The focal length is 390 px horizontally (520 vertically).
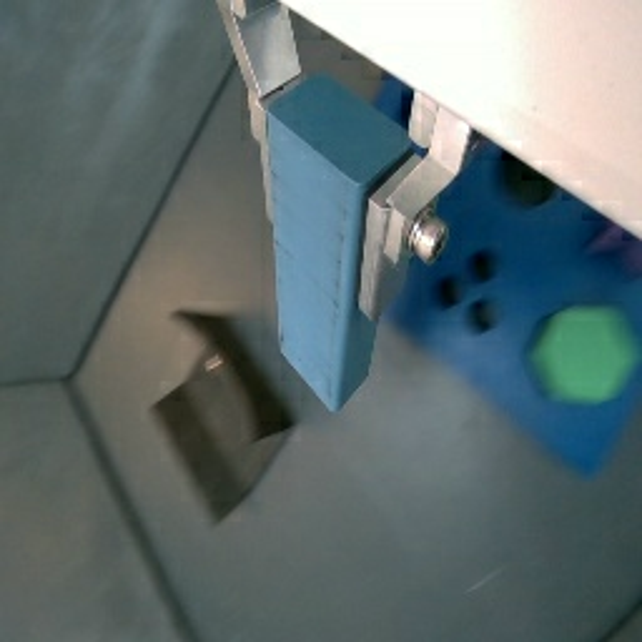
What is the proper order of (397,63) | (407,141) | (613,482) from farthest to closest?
(613,482), (407,141), (397,63)

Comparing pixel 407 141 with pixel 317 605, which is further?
pixel 317 605

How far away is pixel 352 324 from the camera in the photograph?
0.506ft

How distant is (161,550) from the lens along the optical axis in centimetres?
45.3

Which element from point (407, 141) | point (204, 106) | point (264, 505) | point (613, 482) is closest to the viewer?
point (407, 141)

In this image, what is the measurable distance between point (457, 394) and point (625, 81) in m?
0.281

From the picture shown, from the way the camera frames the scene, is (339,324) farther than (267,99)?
Yes

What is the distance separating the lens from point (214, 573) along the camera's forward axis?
1.381 feet

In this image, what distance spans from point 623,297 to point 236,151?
35.8 cm

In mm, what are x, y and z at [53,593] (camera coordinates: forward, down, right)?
(421, 222, -282)

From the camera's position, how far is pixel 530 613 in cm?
29.8

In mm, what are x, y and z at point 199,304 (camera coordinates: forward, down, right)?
(442, -14, -129)

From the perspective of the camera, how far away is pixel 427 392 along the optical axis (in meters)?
0.336

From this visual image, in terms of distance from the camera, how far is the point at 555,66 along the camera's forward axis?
2.69 inches

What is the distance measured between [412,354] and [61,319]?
436mm

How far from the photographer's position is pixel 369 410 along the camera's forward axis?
0.357 m

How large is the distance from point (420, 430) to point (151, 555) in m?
0.337

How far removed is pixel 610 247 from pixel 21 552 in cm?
58.9

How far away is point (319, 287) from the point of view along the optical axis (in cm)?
15.2

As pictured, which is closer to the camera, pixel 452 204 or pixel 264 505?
pixel 452 204

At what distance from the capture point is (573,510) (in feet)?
0.950

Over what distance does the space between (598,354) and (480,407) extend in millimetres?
122

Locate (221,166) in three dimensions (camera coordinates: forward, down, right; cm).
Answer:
(43.6, -12.9, -10.3)
